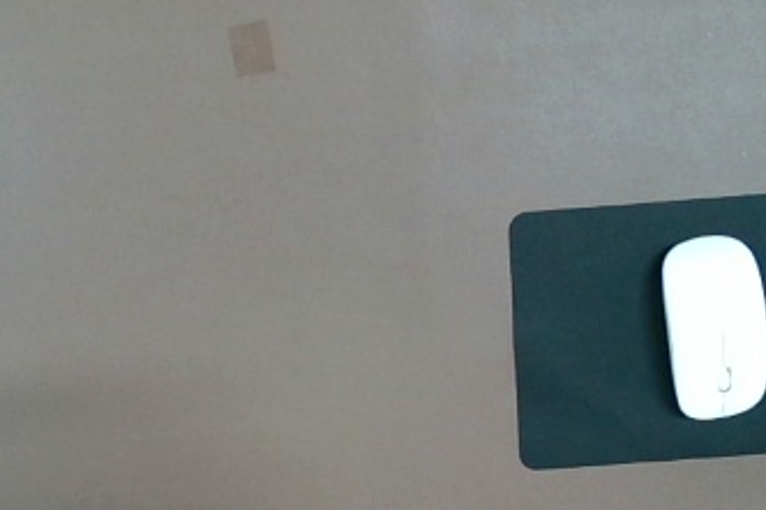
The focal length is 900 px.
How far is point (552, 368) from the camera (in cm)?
55.6
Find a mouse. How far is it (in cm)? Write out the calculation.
Location: (716, 319)
Endpoints: (707, 235), (728, 416)
Size in the image = sqrt((728 - 707)^2 + (416 - 235)^2) = 182 px
True size ≈ 11.0 cm
Depth = focal length * true size / size in the image = 900 * 11.0 / 182 = 54.4 cm
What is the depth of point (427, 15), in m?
0.522
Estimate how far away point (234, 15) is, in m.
0.525
